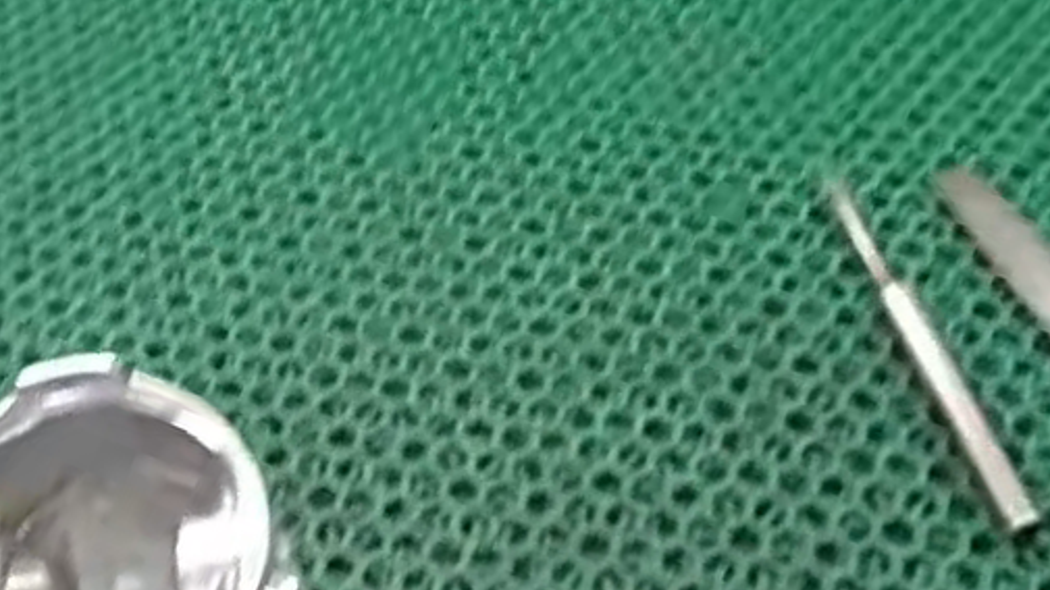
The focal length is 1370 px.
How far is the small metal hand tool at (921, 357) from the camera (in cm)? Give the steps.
Opposite edges: (831, 180), (1027, 533)
Real span across the view ≈ 12.5 cm
Span in the image = sqrt((1027 - 831)^2 + (533 - 180)^2) = 404 px
Distance from the camera = focal length * real span / span in the image = 1370 * 12.5 / 404 = 42.4 cm
